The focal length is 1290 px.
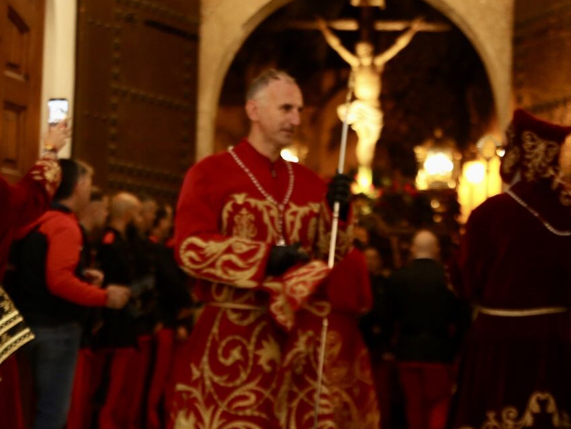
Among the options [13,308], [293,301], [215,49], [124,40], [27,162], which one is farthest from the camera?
[215,49]

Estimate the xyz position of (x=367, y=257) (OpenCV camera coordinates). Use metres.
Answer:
(0.63, 0.33, 10.05)

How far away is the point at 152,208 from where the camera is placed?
846 centimetres

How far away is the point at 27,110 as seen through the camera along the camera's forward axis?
7116 mm

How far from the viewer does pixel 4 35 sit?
6903 millimetres

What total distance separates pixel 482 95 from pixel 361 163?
1.75 meters

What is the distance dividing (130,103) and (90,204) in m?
3.65

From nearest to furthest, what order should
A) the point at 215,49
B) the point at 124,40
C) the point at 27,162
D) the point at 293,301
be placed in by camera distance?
the point at 293,301, the point at 27,162, the point at 124,40, the point at 215,49

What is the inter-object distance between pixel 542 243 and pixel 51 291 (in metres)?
2.21

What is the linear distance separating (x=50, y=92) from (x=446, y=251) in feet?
16.0

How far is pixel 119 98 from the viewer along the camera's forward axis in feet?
34.3

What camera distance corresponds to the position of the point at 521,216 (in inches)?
175

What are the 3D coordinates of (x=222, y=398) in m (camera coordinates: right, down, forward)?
(-0.22, 0.63, 4.42)

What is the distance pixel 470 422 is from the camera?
4.42m

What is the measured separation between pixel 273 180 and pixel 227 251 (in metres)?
0.37

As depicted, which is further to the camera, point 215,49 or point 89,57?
point 215,49

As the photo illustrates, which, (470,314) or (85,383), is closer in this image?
(85,383)

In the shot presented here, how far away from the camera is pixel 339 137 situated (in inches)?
604

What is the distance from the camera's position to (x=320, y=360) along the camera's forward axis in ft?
14.6

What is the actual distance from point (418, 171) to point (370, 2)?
2.11 meters

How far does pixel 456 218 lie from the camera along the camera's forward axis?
44.7ft

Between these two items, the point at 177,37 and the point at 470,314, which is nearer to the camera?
the point at 470,314

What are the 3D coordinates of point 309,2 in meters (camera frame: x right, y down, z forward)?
(0.27, -2.43, 14.89)
